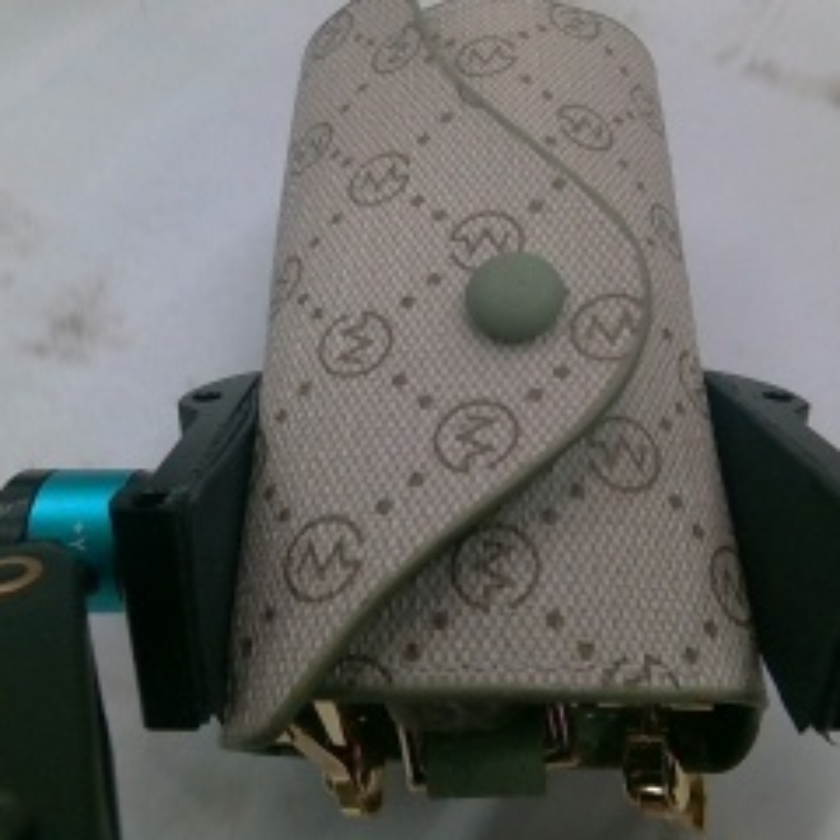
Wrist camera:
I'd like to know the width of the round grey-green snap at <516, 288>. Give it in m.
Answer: About 0.010 m, judging by the image.
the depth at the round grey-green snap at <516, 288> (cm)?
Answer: Roughly 7.8 cm.
